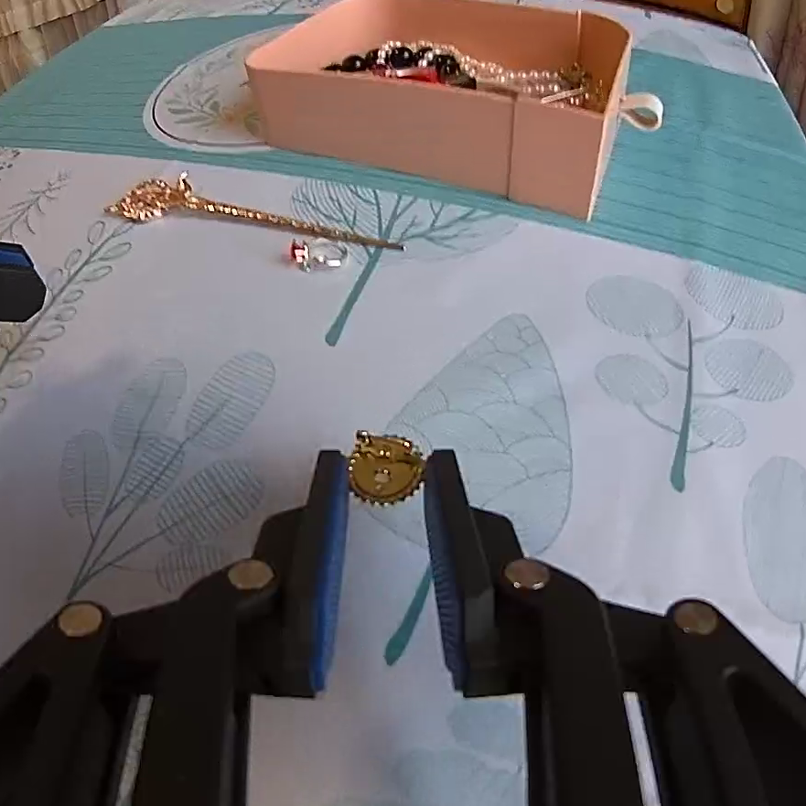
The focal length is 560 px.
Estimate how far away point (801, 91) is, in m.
0.690
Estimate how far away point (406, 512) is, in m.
0.149
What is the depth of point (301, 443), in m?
0.166
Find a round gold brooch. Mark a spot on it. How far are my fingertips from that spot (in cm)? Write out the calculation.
Where the fingertips would meet: at (389, 475), depth ≈ 12.9 cm
Round gold brooch: at (383, 479), depth ≈ 12.6 cm
Ahead = object depth − fingertip depth = 12.6 − 12.9 = -0.3 cm
Right of the fingertips ≈ -0.1 cm
Down from the fingertips ≈ 0.0 cm
Total distance = √(ahead² + right² + down²) = √((-0.3)² + (-0.1)² + 0.0²) = 0.3 cm
